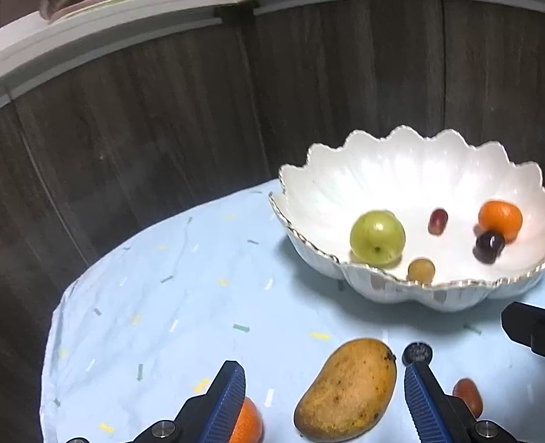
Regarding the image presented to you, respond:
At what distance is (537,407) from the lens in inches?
5.13

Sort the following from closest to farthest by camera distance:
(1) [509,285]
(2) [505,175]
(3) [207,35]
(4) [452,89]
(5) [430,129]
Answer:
(1) [509,285], (2) [505,175], (4) [452,89], (5) [430,129], (3) [207,35]

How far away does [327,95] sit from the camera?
551mm

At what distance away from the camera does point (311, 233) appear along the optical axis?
0.985 ft

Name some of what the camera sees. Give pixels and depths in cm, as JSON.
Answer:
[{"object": "blue cloth", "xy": [145, 327], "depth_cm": 27.7}, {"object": "mango", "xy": [345, 389], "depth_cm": 16.0}]

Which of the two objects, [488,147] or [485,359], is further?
[488,147]

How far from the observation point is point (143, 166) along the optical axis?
1.624ft

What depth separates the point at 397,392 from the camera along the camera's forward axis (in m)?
0.176

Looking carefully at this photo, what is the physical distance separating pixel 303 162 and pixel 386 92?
0.241m

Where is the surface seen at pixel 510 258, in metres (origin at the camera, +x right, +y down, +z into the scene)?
(0.215, 0.025, 0.233)

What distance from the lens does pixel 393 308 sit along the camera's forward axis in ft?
0.775

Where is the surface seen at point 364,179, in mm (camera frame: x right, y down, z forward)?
(109, -53, 377)

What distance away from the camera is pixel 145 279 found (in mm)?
337

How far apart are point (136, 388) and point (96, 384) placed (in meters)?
0.047

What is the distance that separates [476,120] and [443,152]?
12.8 centimetres

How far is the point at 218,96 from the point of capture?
58.3 cm

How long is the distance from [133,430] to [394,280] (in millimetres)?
217

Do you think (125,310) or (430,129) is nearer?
(125,310)
